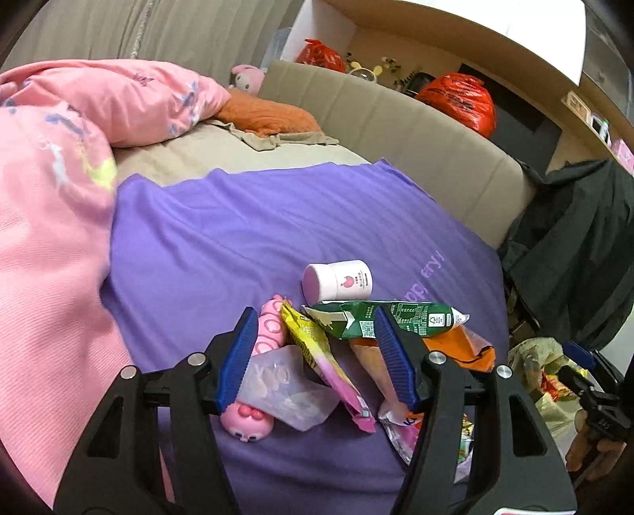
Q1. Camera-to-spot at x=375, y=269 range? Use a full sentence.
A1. Measured from the camera, the spot at x=375, y=269 is 35 cm away.

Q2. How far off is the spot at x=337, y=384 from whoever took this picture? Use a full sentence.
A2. The image puts the spot at x=337, y=384 at a depth of 15 cm.

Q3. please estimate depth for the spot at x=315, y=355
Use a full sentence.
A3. Along the camera's viewing axis, the spot at x=315, y=355 is 17 cm out.

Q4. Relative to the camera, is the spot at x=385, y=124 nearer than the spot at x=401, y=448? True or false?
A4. False

